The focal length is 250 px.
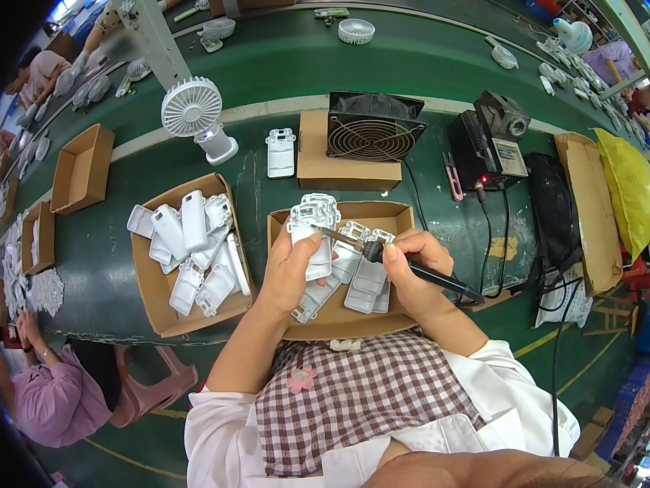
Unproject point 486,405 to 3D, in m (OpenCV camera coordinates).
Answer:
(0.168, 0.175, 0.184)

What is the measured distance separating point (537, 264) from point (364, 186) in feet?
1.45

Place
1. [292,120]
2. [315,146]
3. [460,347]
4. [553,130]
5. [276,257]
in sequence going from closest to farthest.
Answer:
[276,257] < [460,347] < [315,146] < [292,120] < [553,130]

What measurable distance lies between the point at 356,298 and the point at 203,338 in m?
0.28

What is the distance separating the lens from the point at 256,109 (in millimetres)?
433

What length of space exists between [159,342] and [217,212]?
0.29 metres

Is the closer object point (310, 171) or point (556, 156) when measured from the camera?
point (310, 171)

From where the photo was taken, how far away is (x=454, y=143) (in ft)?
1.42

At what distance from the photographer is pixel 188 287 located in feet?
1.26

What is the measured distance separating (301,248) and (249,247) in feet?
0.56

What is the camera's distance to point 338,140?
1.061 feet

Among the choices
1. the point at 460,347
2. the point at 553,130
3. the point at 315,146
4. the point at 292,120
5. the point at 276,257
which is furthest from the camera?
the point at 553,130

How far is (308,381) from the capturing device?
252mm

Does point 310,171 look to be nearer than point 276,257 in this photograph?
No

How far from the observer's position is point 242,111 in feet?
1.42

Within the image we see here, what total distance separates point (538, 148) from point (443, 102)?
32.3 centimetres

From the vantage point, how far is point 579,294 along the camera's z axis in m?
0.96

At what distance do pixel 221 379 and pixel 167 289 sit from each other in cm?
19.5

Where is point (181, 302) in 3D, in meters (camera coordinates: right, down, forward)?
(-0.253, 0.099, 0.376)

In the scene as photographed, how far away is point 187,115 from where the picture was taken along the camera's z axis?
10.67 inches

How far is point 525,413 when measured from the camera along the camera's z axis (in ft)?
0.48

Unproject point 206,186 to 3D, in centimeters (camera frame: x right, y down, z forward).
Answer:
(-19.4, -9.3, 36.8)
